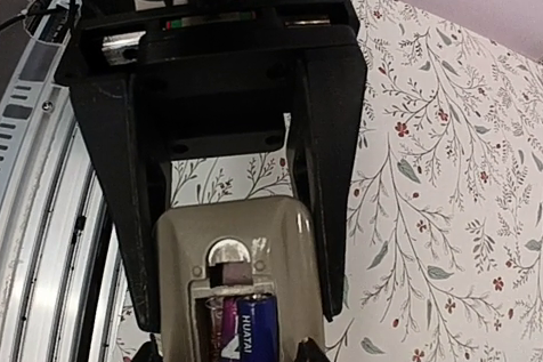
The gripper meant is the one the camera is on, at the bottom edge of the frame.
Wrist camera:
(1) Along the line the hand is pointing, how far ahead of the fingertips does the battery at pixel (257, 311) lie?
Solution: About 0.7 cm.
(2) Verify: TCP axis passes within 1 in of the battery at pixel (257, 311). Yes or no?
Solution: Yes.
